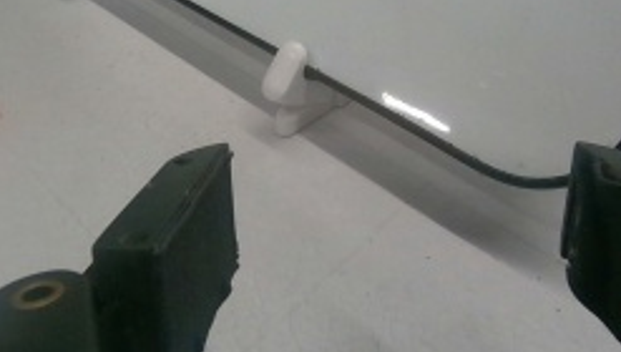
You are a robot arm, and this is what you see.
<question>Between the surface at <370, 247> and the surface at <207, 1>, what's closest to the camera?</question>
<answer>the surface at <370, 247></answer>
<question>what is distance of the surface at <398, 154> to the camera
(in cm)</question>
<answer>20.6 cm</answer>
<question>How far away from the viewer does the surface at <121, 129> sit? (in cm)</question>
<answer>22.4 cm</answer>
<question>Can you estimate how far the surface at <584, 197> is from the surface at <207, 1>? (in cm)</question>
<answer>18.3 cm</answer>
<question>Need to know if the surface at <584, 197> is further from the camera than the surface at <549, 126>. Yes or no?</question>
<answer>no</answer>
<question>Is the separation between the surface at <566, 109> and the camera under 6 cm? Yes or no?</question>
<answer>no</answer>
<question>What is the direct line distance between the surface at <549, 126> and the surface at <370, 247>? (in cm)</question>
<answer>6.7 cm</answer>
